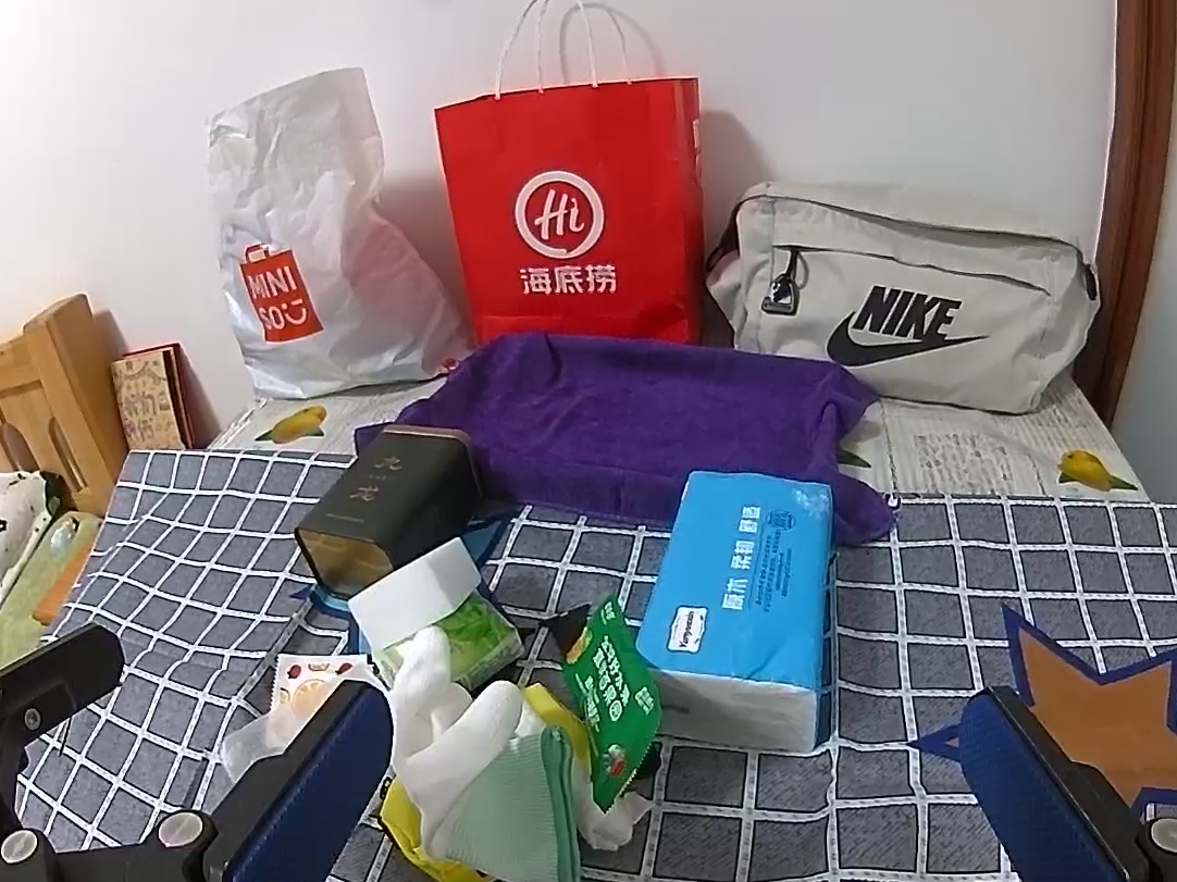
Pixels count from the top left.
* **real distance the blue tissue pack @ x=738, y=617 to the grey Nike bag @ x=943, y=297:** 38.3 cm
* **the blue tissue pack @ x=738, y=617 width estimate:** 8.8 cm
